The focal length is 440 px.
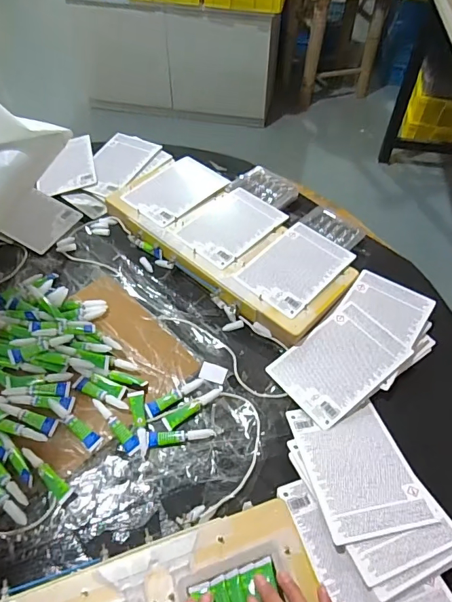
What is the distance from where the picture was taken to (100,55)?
7.668 feet

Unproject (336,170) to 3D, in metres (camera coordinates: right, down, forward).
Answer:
(0.565, -0.665, 2.228)

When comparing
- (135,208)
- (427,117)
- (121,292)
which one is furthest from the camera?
(427,117)

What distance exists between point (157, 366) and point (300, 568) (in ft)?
0.975

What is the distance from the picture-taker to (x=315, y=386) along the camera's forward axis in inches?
22.88

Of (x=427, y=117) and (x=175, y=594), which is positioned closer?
(x=175, y=594)

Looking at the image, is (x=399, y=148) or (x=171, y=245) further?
(x=399, y=148)

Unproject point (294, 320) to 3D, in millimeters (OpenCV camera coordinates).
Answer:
(96, 27, 615)

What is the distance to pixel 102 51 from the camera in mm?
2321

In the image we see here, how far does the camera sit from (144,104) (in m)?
2.479

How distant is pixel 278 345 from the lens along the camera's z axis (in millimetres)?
627

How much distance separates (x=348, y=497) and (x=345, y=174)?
1.994m

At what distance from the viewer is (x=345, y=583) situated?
42.7 centimetres

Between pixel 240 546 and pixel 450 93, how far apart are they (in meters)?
2.334

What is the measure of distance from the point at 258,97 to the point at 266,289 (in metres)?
1.955

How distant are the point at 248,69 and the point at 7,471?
2200mm

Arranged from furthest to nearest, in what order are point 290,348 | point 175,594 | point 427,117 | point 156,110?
1. point 156,110
2. point 427,117
3. point 290,348
4. point 175,594

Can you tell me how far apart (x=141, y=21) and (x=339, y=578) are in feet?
8.035

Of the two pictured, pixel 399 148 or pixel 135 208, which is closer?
pixel 135 208

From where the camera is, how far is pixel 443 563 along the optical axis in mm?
431

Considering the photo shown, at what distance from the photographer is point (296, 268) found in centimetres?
67.5

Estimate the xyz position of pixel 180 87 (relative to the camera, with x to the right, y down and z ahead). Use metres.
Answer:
(-0.247, -1.153, 2.356)

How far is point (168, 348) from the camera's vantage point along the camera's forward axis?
0.621m
